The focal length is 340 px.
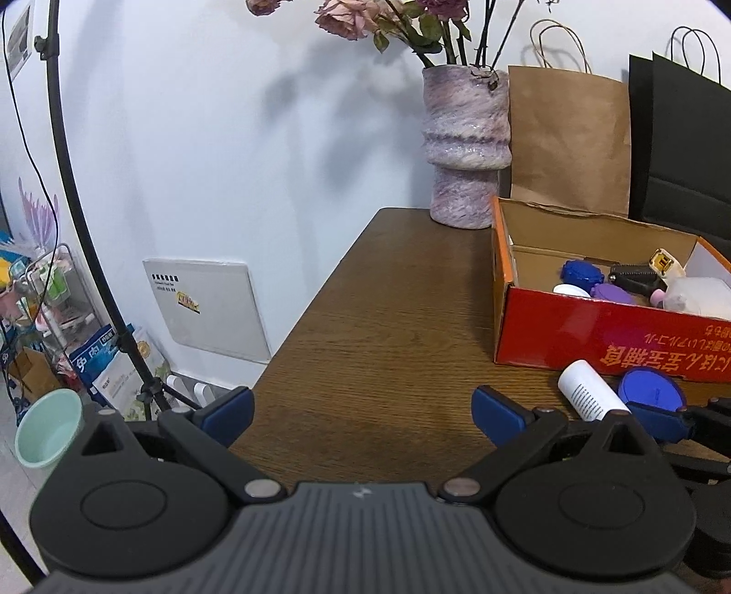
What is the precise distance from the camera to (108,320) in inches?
48.24

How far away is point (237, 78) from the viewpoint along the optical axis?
0.546 m

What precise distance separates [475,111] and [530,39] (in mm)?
216

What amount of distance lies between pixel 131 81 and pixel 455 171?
2.770 ft

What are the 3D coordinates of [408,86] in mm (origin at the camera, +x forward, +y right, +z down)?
(487, 76, -370)

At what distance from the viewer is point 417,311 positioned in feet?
1.041

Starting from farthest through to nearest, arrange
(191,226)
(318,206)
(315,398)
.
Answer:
(191,226)
(318,206)
(315,398)

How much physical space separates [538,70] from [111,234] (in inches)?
49.07

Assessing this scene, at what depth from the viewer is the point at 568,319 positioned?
0.672 feet

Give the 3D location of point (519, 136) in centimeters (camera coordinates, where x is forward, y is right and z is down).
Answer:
(44.1, 24.2, -26.2)

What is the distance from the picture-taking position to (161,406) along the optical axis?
62.3cm

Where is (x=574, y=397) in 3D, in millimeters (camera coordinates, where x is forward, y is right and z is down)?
(196, 145, 63)

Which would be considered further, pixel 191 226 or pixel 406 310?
pixel 191 226

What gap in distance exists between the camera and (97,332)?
1.126 metres

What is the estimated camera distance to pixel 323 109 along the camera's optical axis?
549 millimetres

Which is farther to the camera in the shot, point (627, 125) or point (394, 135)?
point (394, 135)

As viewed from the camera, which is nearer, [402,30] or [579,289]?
[579,289]

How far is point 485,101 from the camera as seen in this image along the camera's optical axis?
0.367 metres

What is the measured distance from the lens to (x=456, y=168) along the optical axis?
430mm

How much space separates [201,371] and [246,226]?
0.670 m

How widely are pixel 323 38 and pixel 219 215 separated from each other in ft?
1.533

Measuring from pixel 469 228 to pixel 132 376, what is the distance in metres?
1.194

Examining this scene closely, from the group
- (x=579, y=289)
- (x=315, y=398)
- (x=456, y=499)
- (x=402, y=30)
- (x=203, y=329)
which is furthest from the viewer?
(x=203, y=329)
